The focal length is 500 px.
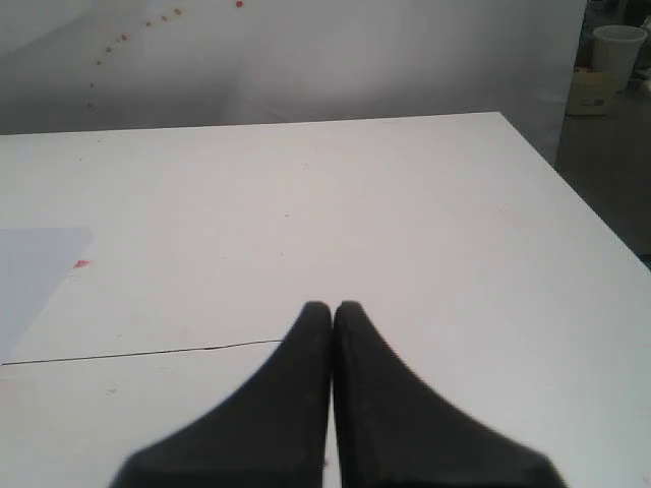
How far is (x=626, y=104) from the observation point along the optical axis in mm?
2285

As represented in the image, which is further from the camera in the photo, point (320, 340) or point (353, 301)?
point (353, 301)

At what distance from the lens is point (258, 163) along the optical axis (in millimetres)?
574

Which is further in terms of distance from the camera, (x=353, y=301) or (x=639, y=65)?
(x=639, y=65)

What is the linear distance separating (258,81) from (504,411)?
0.54 m

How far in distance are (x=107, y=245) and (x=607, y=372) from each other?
0.40 m

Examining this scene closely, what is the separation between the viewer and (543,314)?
1.206ft

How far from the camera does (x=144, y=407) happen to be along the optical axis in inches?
12.18

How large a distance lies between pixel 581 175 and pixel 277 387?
1921 mm

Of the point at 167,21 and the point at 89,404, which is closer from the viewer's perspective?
the point at 89,404

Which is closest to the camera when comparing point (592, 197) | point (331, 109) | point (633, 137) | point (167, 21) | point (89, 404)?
point (89, 404)

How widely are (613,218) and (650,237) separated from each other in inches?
4.60

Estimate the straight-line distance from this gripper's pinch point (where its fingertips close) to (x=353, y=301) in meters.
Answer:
0.26

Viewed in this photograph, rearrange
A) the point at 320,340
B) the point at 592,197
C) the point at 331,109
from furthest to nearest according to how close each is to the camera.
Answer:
the point at 592,197 → the point at 331,109 → the point at 320,340

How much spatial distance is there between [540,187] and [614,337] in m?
0.21

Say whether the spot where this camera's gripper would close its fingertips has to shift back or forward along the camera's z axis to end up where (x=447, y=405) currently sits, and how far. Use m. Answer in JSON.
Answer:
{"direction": "back", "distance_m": 0.047}

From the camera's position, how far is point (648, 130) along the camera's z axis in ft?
6.75

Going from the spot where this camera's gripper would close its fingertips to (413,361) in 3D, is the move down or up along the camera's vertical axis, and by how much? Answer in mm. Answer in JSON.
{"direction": "down", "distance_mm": 59}

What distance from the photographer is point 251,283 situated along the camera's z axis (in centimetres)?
40.2

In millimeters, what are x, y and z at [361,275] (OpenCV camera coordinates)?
(30, 44, 408)

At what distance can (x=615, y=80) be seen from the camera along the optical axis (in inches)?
81.48

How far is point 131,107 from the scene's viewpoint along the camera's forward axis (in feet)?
2.35

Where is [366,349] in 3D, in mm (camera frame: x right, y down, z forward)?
(8, 23, 91)

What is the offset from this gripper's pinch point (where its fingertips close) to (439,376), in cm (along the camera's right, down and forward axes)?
(7.3, 6.6, 20.4)

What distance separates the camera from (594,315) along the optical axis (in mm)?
367

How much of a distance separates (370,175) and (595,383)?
11.82 inches

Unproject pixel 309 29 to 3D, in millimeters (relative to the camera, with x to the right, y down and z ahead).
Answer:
(-19, -252, 660)
